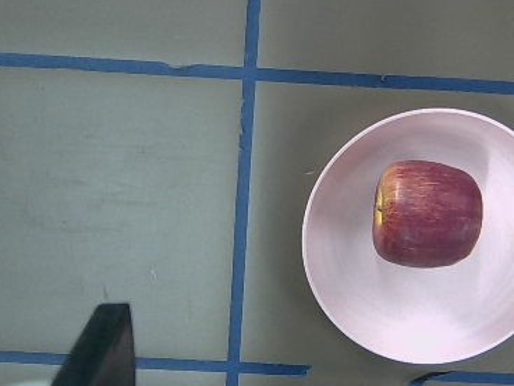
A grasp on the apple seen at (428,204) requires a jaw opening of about 7cm.
